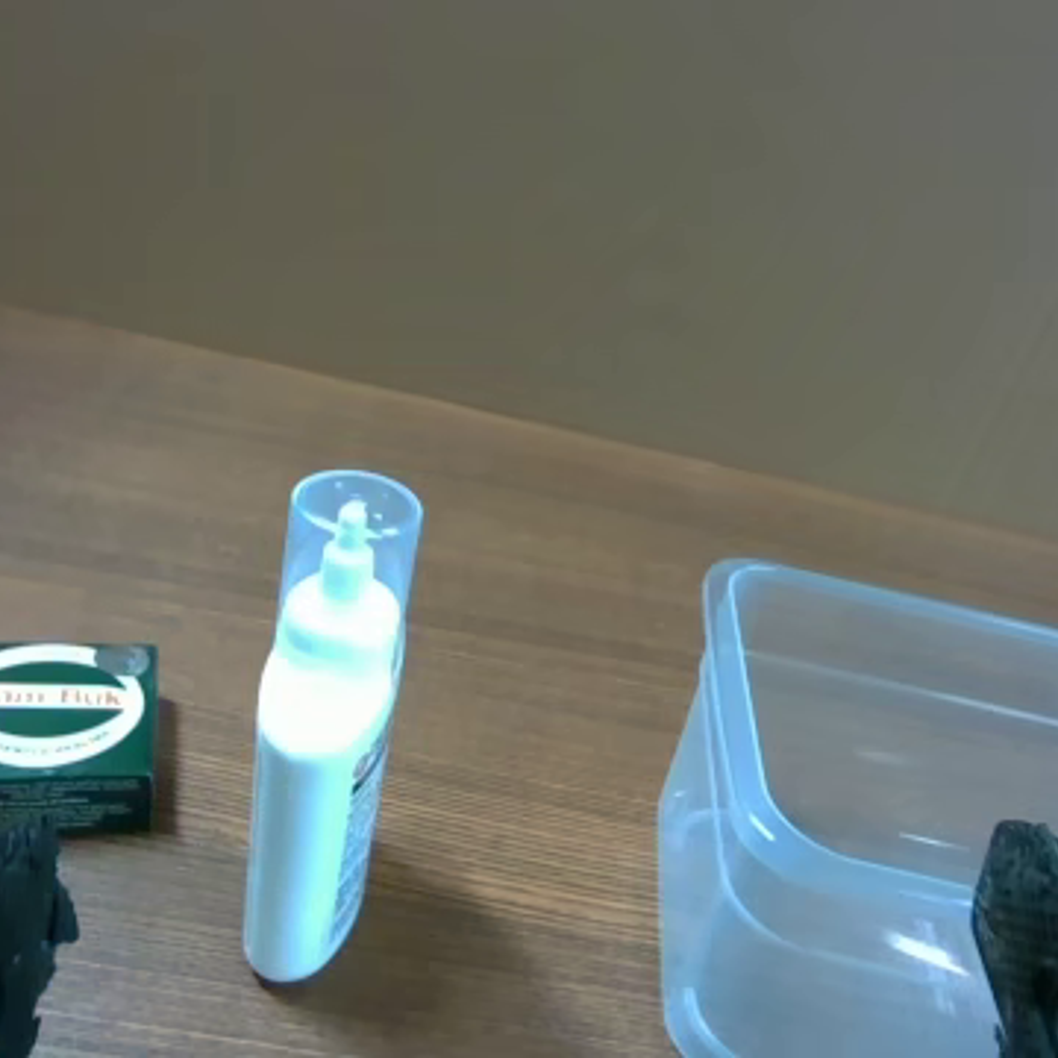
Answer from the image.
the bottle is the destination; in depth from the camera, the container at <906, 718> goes closer
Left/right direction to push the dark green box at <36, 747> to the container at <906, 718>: right.
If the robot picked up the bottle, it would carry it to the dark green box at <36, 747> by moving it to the left in the frame.
